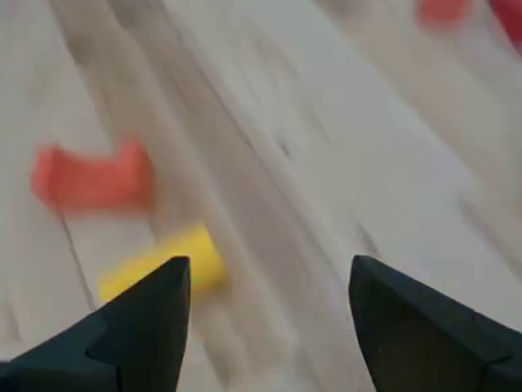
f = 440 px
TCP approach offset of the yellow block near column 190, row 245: 10 centimetres.
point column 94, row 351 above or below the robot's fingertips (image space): Below.
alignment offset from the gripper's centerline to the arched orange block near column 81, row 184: 9 centimetres to the left, 2 centimetres down.
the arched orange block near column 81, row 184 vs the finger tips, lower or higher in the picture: Higher.
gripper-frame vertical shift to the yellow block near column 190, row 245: 4 centimetres down.
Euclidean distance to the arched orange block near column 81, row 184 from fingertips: 17 centimetres.
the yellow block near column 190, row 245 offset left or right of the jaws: 3 centimetres to the left.
